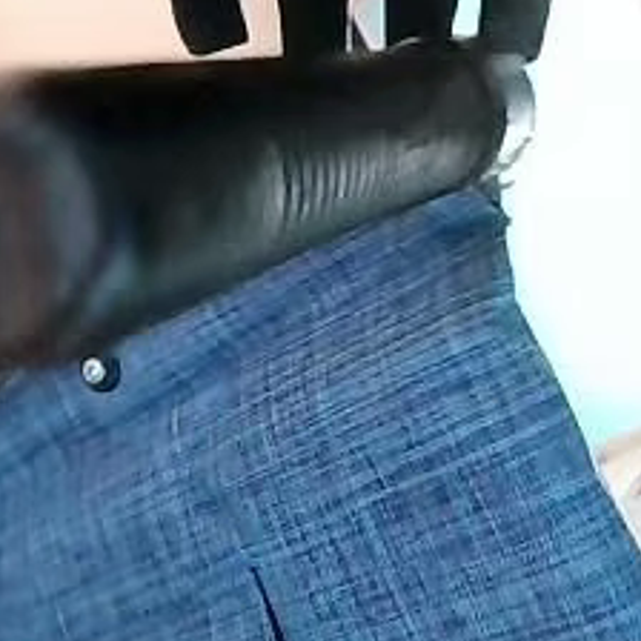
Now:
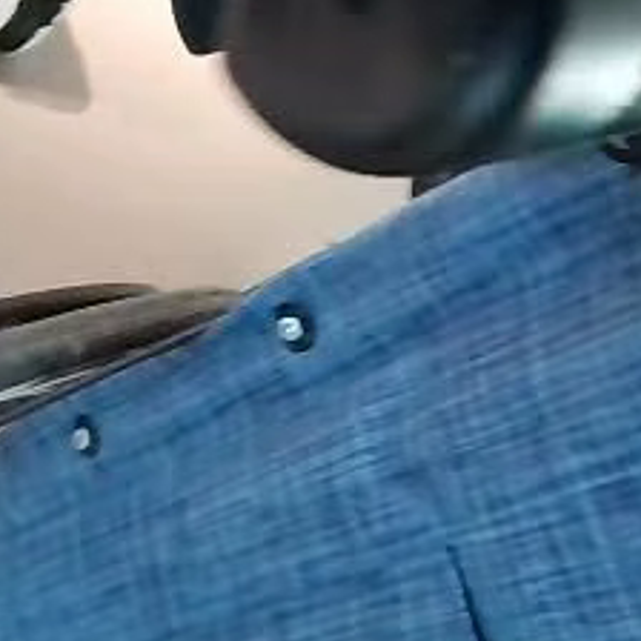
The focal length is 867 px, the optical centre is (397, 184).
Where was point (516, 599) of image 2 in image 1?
[311, 609]
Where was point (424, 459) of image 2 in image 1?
[225, 488]
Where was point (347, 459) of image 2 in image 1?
[155, 493]
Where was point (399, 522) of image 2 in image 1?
[205, 549]
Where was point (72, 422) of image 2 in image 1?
out of view
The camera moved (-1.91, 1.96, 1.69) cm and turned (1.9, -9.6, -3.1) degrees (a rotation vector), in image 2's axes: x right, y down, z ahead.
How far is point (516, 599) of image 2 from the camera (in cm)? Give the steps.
Match in image 1: (311, 609)
Lens distortion: small
With the camera's turn undone = (311, 609) rotated by (-1.9, 9.6, 3.1) degrees = (432, 642)
Disparity in x = 432 - 516 = -84 px
Pixels from centre = 432 - 397 = 35 px
Depth = (focal length * move right - pixels from centre * move ahead) / disparity = (867 * (-1.91) - 35 * 1.69) / (-84) = (-1655.97 - 59.15) / (-84) = -1715.12 / (-84) = 20.4 cm
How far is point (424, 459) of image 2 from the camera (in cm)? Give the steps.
Match in image 1: (225, 488)
Lens distortion: small
With the camera's turn undone = (225, 488) rotated by (-1.9, 9.6, 3.1) degrees = (355, 508)
Disparity in x = 355 - 424 = -69 px
Pixels from centre = 355 - 397 = -42 px
Depth = (focal length * move right - pixels from centre * move ahead) / disparity = (867 * (-1.91) - (-42) * 1.69) / (-69) = (-1655.97 - (-70.98)) / (-69) = -1584.99 / (-69) = 23.0 cm
